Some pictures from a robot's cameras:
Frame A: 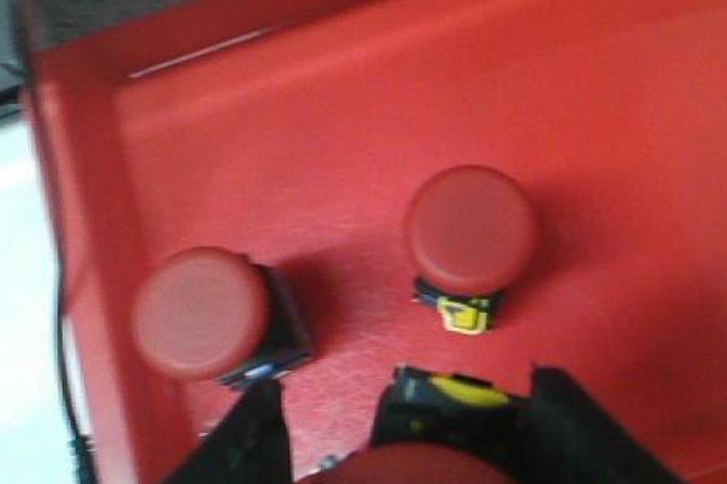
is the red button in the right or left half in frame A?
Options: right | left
left
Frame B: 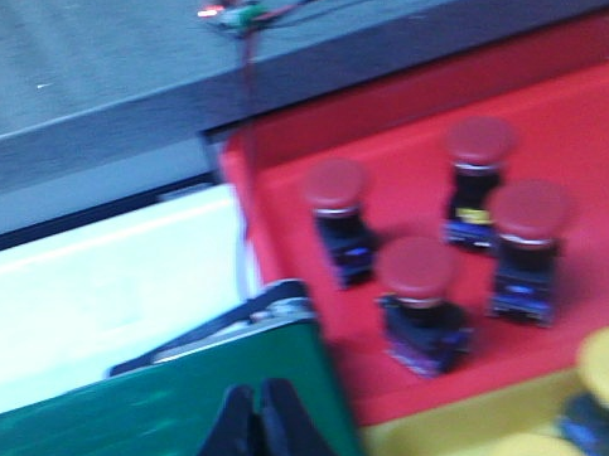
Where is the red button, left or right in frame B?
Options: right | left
right
